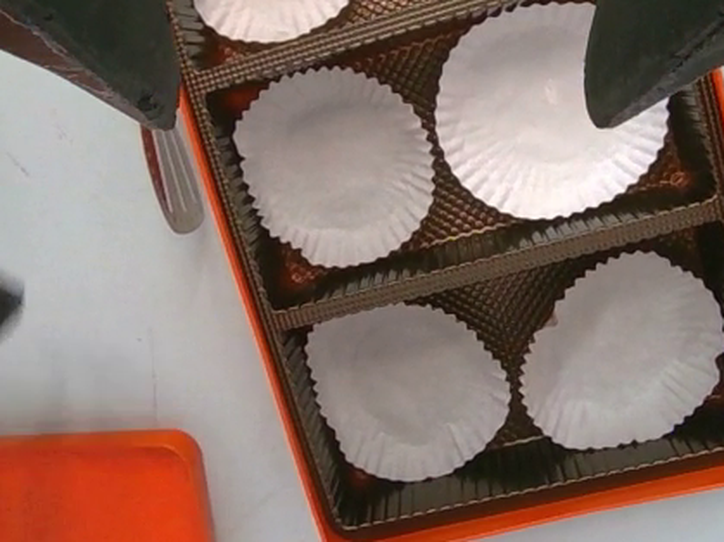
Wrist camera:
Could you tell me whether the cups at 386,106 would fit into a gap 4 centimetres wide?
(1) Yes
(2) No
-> (2) No
